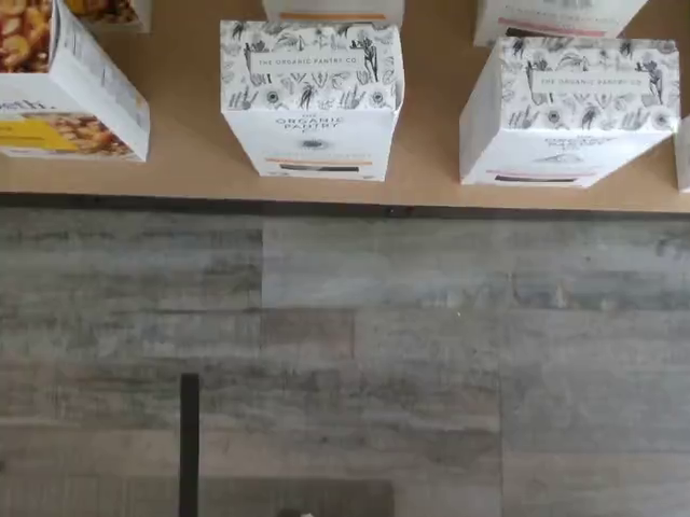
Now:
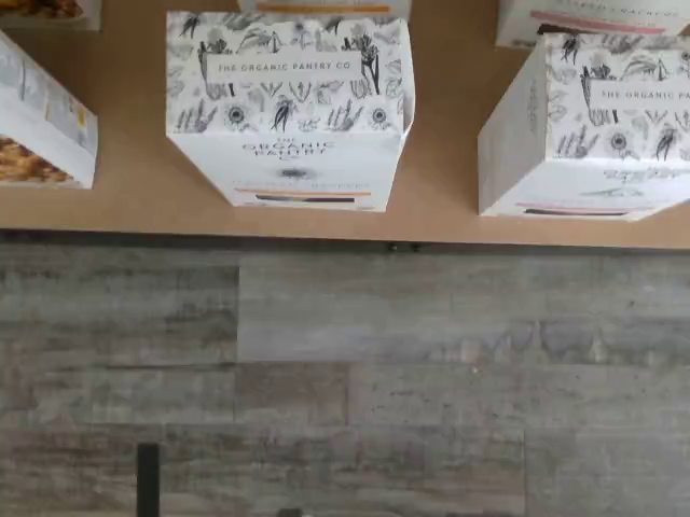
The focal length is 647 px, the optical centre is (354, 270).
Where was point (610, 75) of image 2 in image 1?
[548, 67]
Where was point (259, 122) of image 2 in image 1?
[289, 102]
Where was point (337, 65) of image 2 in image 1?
[347, 59]
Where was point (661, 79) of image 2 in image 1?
[585, 70]
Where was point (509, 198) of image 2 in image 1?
[480, 166]
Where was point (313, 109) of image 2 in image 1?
[329, 92]
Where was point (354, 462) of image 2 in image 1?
[358, 389]
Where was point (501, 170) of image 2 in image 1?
[474, 143]
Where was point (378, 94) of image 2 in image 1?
[377, 81]
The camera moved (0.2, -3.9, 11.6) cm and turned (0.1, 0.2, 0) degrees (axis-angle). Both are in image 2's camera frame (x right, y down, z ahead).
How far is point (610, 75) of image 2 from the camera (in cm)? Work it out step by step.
Match in image 1: (548, 67)
Lens distortion: small
Without the rotation = (548, 67) rotated by (-0.1, -0.2, 0) degrees = (545, 68)
Disparity in x = 545 - 610 = -65 px
Pixels from centre = 545 - 354 = 191 px
Depth = (focal length * move right - pixels from centre * move ahead) / disparity = (647 * 0.2 - 191 * 11.6) / (-65) = (129.4 - 2215.6) / (-65) = -2086.2 / (-65) = 32.1 cm
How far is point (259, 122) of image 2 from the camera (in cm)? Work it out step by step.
Match in image 1: (289, 102)
Lens distortion: small
Without the rotation = (289, 102) rotated by (-0.1, -0.2, 0) degrees = (287, 103)
Disparity in x = 287 - 259 = 28 px
Pixels from centre = 287 - 354 = -67 px
Depth = (focal length * move right - pixels from centre * move ahead) / disparity = (647 * 0.2 - (-67) * 11.6) / 28 = (129.4 - (-777.2)) / 28 = 906.6 / 28 = 32.4 cm
